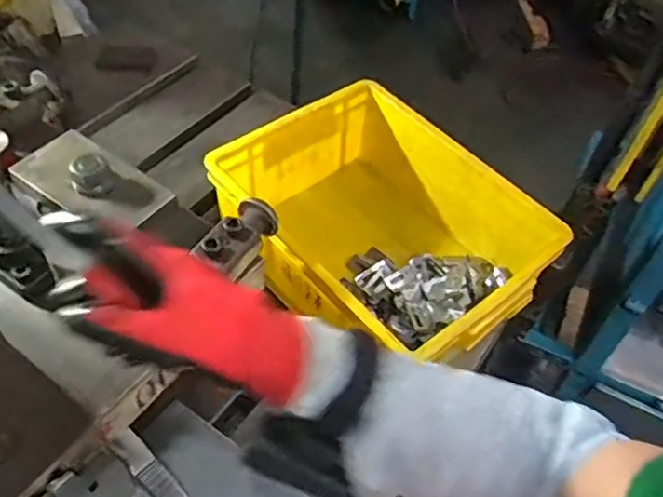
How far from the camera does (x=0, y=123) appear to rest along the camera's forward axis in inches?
26.25

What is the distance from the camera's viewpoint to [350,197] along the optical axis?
0.845 meters

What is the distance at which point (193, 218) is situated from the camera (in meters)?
0.632

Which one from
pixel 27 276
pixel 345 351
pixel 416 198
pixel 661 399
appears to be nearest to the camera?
pixel 345 351

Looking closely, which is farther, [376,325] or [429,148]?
[429,148]

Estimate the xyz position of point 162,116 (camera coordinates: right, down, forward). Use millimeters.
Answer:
(-256, -200, 948)

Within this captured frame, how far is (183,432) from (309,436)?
0.283 metres

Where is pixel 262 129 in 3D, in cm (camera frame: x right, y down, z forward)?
(-8.2, -14.0, 73.3)

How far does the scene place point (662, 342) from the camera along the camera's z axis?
1.097 meters

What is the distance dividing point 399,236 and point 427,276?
0.101 metres

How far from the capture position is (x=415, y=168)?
2.661 feet

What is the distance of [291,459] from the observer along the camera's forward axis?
37.7 cm

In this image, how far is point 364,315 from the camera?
0.586 meters

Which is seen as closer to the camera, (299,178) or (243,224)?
(243,224)

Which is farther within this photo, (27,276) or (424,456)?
(27,276)

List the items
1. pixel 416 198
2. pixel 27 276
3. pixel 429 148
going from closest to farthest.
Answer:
pixel 27 276
pixel 429 148
pixel 416 198

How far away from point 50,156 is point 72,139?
3.5 cm

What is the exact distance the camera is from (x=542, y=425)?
0.382 meters

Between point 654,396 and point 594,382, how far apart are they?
0.096 m

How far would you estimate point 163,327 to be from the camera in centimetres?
33.9

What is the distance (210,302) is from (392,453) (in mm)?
146

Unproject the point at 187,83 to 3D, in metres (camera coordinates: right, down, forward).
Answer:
(-0.236, -0.271, 1.023)

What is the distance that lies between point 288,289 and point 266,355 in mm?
373
